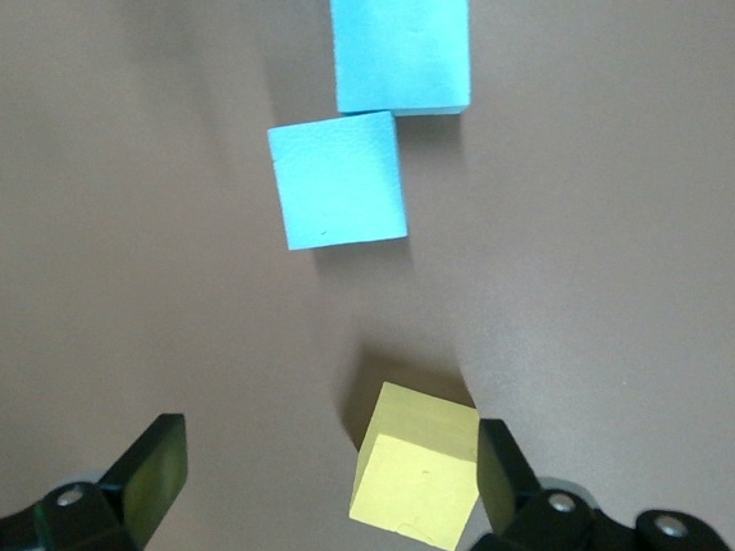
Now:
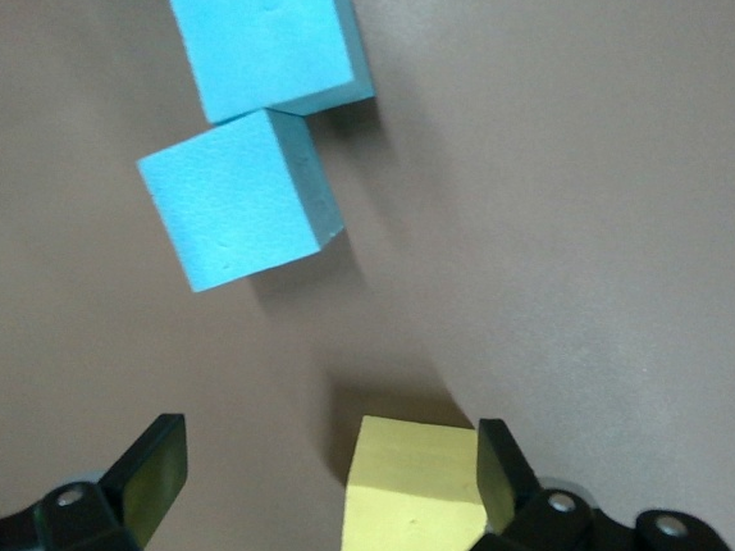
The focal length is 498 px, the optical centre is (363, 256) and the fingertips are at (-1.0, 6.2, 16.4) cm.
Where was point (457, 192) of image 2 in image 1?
[509, 208]
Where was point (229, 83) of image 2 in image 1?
[367, 83]
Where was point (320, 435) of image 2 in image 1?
[342, 392]
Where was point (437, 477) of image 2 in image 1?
[448, 440]
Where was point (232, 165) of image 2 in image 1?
[350, 151]
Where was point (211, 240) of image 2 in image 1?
[316, 209]
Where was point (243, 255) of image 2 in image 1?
[340, 227]
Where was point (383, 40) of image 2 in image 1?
[478, 68]
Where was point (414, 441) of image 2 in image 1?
[428, 409]
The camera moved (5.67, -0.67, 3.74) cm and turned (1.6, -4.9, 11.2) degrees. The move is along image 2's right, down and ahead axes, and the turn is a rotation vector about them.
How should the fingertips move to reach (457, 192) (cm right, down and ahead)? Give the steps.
Match in image 1: (509, 208)
Lens distortion: small
Without the rotation = (509, 208) rotated by (-1.6, 4.9, -11.2) degrees = (545, 188)
Shift in x = 545 − 457 = 88 px
Pixels from centre = 545 − 363 = 182 px
Depth = (focal length × move right − pixels from centre × move ahead) ÷ shift = (498 × 5.67 − 182 × 3.74) ÷ 88 = (2823.66 − 680.68) ÷ 88 = 2142.98 ÷ 88 = 24.4 cm
Right of the camera = (x − centre x) × depth ÷ focal length = (457 − 363) × 24.4 ÷ 498 = 4.6 cm
Down from the camera = (y − centre y) × depth ÷ focal length = (192 − 256) × 24.4 ÷ 498 = -3.1 cm
From the fingertips = (right, down, depth) − fingertips = (4.6, -3.1, 24.4) − (-1.0, 6.2, 16.4) = (5.6, -9.3, 8.0) cm
Between the fingers? no
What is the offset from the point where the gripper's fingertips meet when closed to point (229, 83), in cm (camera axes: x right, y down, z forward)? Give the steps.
Match in image 1: (367, 83)
Lens distortion: small
Without the rotation = (367, 83) rotated by (-1.6, 4.9, -11.2) degrees = (377, 96)
Shift in x = 377 − 229 = 148 px
Pixels from centre = 377 − 363 = 14 px
Depth = (focal length × move right − pixels from centre × move ahead) ÷ shift = (498 × 5.67 − 14 × 3.74) ÷ 148 = (2823.66 − 52.36) ÷ 148 = 2771.3 ÷ 148 = 18.7 cm
Right of the camera = (x − centre x) × depth ÷ focal length = (229 − 363) × 18.7 ÷ 498 = -5.0 cm
Down from the camera = (y − centre y) × depth ÷ focal length = (83 − 256) × 18.7 ÷ 498 = -6.5 cm
From the fingertips = (right, down, depth) − fingertips = (-5.0, -6.5, 18.7) − (-1.0, 6.2, 16.4) = (-4.0, -12.7, 2.3) cm
Between the fingers? no
